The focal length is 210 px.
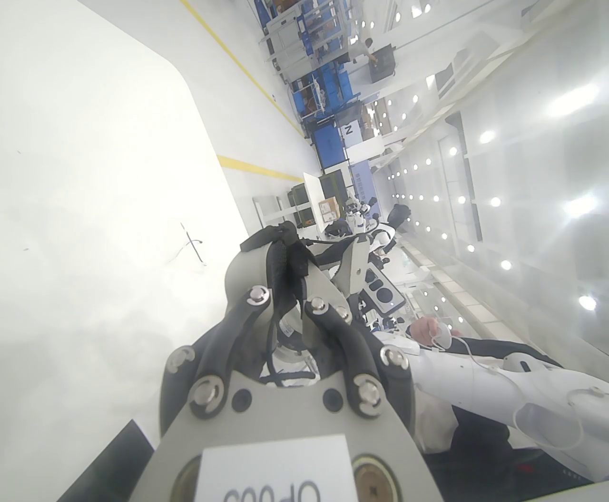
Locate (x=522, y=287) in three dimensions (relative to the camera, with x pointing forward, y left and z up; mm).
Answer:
(4340, -4698, -785)

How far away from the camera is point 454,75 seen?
457.5cm

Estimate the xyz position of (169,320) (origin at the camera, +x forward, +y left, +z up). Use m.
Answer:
(0.349, 0.203, -0.117)

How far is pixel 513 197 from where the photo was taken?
164.85 inches

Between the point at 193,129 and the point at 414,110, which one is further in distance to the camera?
the point at 414,110

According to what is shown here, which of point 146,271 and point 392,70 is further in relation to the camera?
point 392,70

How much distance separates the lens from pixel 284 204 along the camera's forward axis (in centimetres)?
326.4

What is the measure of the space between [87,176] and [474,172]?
6.606m

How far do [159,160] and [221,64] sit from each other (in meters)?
2.863

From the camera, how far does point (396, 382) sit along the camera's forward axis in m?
0.068

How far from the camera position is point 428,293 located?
19.555 feet

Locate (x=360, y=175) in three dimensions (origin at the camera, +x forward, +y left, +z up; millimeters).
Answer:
(6309, -2010, 2198)

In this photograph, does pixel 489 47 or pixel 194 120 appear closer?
pixel 194 120

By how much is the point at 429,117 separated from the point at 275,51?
161.78 inches

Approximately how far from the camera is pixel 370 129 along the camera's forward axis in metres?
6.380

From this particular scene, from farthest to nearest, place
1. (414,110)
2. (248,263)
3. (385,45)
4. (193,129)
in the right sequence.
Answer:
(414,110)
(385,45)
(193,129)
(248,263)

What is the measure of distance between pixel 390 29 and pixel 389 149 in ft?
8.943

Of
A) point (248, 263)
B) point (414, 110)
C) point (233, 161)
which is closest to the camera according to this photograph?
point (248, 263)

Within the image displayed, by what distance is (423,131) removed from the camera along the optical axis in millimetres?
6021

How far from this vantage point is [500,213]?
4477 mm

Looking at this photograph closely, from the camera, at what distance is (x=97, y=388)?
24.6cm

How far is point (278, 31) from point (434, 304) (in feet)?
24.796

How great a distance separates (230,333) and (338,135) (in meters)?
7.090
